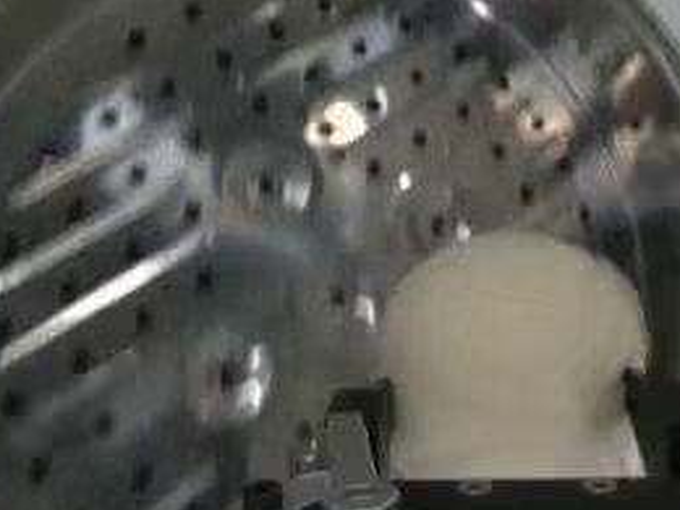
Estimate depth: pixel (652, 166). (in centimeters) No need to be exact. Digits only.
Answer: 34
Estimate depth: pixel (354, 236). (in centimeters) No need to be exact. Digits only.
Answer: 35
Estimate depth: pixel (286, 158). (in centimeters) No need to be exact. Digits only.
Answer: 35
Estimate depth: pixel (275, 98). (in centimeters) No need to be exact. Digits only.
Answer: 35
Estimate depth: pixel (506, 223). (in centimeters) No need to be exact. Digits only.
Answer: 36
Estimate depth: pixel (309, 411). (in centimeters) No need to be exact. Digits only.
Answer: 33
